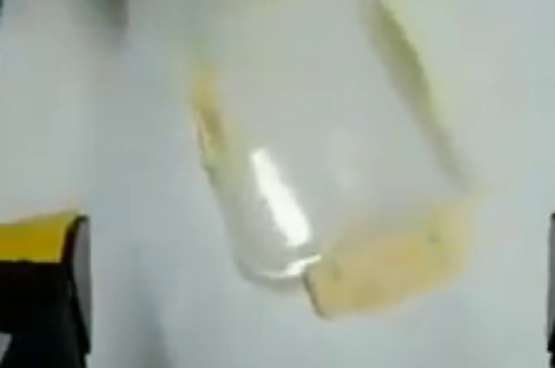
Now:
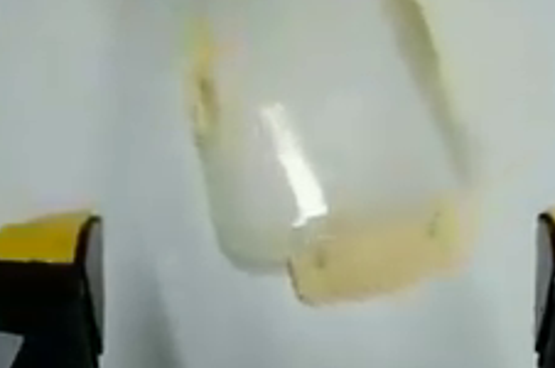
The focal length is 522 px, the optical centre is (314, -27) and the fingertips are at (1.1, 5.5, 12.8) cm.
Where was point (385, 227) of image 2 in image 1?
[392, 238]
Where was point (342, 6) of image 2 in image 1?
[328, 40]
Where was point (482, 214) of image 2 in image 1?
[481, 221]
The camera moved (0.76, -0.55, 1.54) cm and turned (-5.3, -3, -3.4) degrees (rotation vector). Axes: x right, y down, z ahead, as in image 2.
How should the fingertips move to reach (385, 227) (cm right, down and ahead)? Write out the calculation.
Match in image 1: (392, 238)
Lens distortion: too large to triangulate
Depth by eye ~ 18.4 cm
Right of the camera ~ 2.8 cm
Down from the camera ~ 9.9 cm
From the fingertips = (right, down, depth) - fingertips = (2.8, 9.9, 18.4) - (1.1, 5.5, 12.8) = (1.7, 4.4, 5.6) cm
If I closed now, would that point be between the fingertips? no
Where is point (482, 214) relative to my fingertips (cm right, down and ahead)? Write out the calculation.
Match in image 1: (481, 221)
Lens distortion: too large to triangulate
Depth by eye ~ 18.6 cm
Right of the camera ~ 6.8 cm
Down from the camera ~ 9.7 cm
From the fingertips = (right, down, depth) - fingertips = (6.8, 9.7, 18.6) - (1.1, 5.5, 12.8) = (5.7, 4.2, 5.8) cm
If I closed now, would that point be between the fingertips? no
